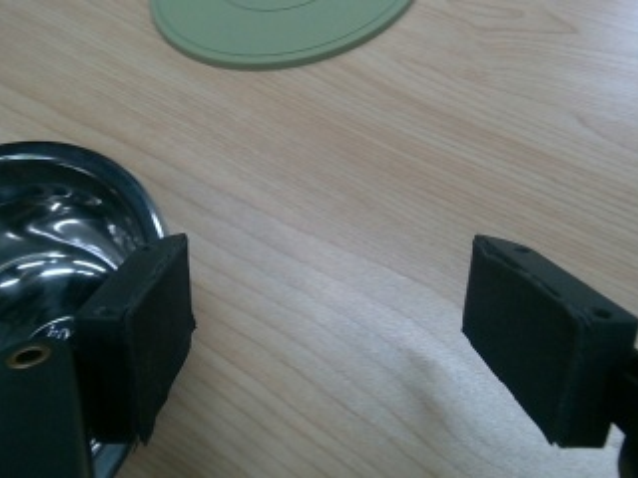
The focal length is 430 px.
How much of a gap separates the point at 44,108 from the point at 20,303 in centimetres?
11.7

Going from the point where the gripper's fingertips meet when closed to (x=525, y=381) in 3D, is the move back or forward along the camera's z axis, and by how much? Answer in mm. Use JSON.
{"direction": "back", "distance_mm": 32}

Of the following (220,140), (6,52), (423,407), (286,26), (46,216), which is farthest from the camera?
(6,52)

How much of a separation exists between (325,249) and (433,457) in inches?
3.10

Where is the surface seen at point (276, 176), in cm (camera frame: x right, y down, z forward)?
(-1.9, -2.7, 18.8)

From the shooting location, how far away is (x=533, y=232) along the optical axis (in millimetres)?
166

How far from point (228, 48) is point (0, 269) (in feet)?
0.488

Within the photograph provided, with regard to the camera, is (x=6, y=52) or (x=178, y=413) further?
(x=6, y=52)

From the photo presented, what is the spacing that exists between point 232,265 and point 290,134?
0.068 metres

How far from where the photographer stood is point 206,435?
0.470 feet

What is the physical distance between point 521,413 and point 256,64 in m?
0.188

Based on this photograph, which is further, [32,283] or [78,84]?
[78,84]

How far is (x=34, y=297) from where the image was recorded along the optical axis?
6.43 inches

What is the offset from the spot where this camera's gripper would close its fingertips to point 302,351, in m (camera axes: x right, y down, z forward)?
(-0.007, 0.033, 0.040)

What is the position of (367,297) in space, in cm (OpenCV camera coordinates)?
(1.8, 2.1, 16.0)

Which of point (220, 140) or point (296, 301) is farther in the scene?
point (220, 140)

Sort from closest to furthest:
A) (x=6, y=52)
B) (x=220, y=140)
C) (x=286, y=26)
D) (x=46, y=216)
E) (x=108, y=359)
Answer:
(x=108, y=359) < (x=46, y=216) < (x=220, y=140) < (x=286, y=26) < (x=6, y=52)

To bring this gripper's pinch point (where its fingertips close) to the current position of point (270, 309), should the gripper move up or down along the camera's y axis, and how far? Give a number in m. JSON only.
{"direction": "down", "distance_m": 0.020}

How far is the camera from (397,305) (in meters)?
0.157

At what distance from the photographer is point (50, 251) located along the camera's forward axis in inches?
6.51

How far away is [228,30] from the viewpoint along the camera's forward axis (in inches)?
8.98

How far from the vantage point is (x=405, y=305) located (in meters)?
0.157

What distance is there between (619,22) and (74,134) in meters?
0.265

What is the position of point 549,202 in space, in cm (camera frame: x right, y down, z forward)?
(8.7, -1.4, 17.1)

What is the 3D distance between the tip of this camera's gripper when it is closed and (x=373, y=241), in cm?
6.0

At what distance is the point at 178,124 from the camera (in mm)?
207

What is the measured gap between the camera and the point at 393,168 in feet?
0.603
